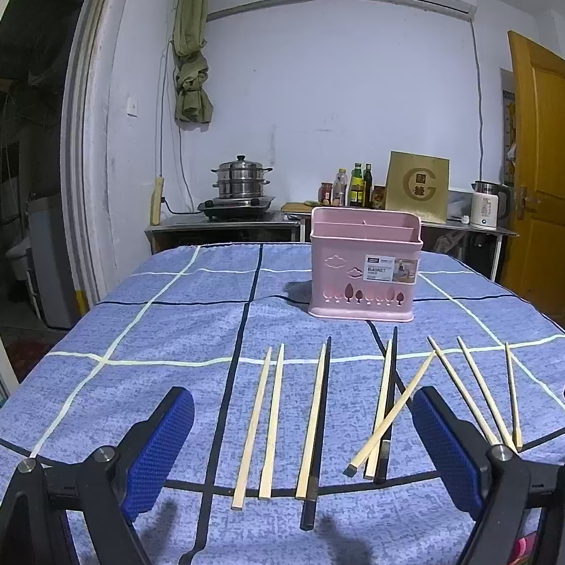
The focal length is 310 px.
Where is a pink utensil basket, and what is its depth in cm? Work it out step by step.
Location: (364, 252)
Edge pixels: (311, 261), (417, 267)
Size in the image = sqrt((417 - 311)**2 + (267 - 261)**2) = 106 px
Actual size ~ 13.8 cm
Distance = focal length * actual size / size in the image = 310 * 13.8 / 106 = 40.4 cm
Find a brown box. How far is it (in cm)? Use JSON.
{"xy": [416, 182], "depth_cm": 122.8}
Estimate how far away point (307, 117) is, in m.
1.526
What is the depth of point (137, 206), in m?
1.191
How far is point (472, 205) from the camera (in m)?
1.315
